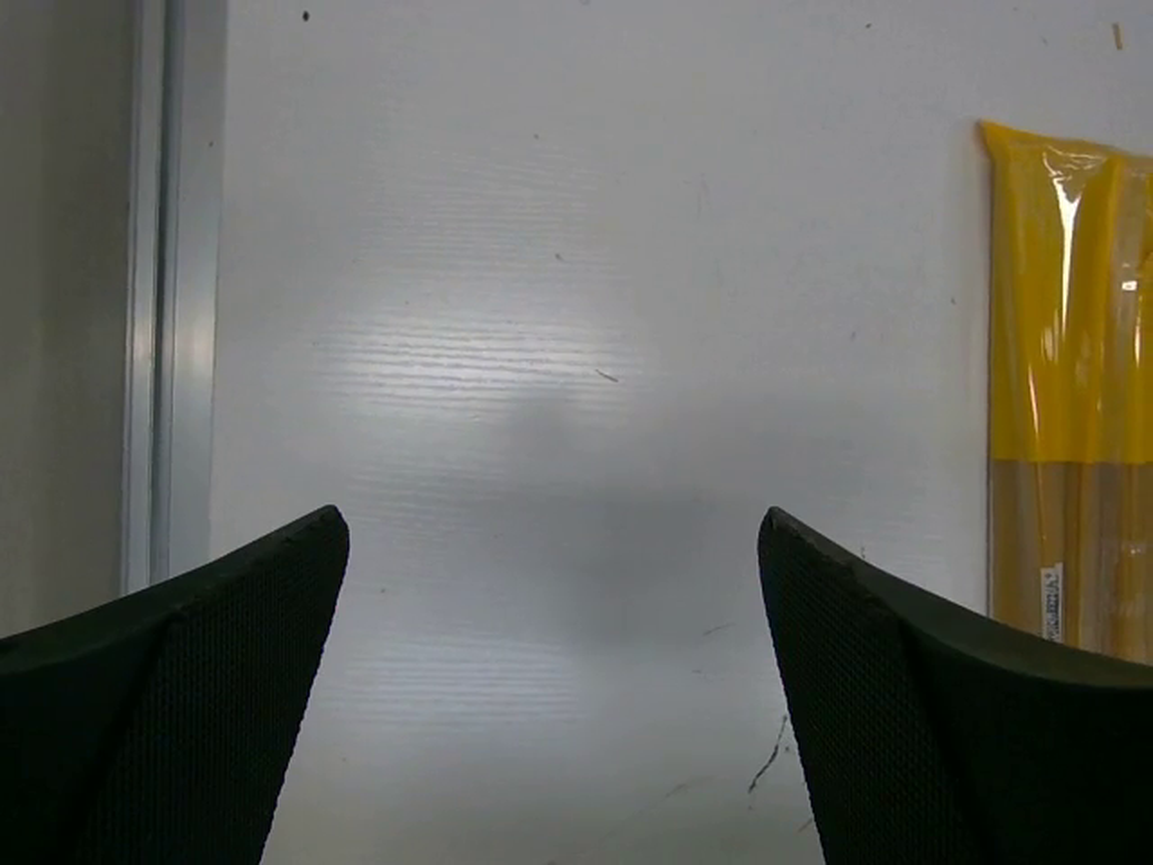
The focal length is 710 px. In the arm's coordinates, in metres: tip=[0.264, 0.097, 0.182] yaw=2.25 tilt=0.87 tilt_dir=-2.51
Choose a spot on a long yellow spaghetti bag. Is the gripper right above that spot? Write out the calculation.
Long yellow spaghetti bag: pixel (1071, 325)
Going straight down, the gripper lands at: (546, 472)
Offset right in the picture: about 0.232 m
Offset up in the picture: about 0.067 m
Picture right, in the arm's axes = (cos(yaw), sin(yaw)) = (cos(2.25), sin(2.25)) = (-0.628, 0.778)
Picture up, in the arm's axes = (-sin(yaw), cos(yaw)) = (-0.778, -0.628)
Move = offset right * picture right + offset up * picture up = 0.232 * (-0.628, 0.778) + 0.067 * (-0.778, -0.628) = (-0.198, 0.138) m
New position = tip + move = (0.264, 0.097) + (-0.198, 0.138) = (0.066, 0.235) m
Distance to move = sqrt((-0.198)^2 + 0.138^2) = 0.241 m
Lined up (within 0.02 m)? 0.241 >= 0.02, so no
